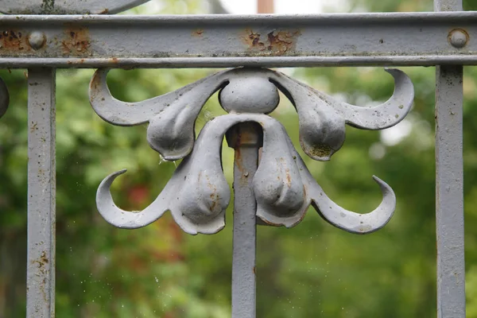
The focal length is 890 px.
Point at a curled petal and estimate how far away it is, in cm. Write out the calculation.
Pixel: (339, 114)
Edges: (300, 117), (411, 104)
Size in the image = √((411 − 300)² + (117 − 104)²) = 112 px
Physical size ≈ 6.3 cm
Depth = focal length × physical size ÷ size in the image = 890 × 6.3 ÷ 112 = 50.1 cm
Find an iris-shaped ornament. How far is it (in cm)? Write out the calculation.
Pixel: (276, 158)
Edges: (102, 182), (405, 115)
Size in the image = √((405 − 102)² + (182 − 115)²) = 310 px
Physical size ≈ 17.3 cm
Depth = focal length × physical size ÷ size in the image = 890 × 17.3 ÷ 310 = 49.7 cm
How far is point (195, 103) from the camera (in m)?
0.50
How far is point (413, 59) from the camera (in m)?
0.50
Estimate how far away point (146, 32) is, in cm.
50.5
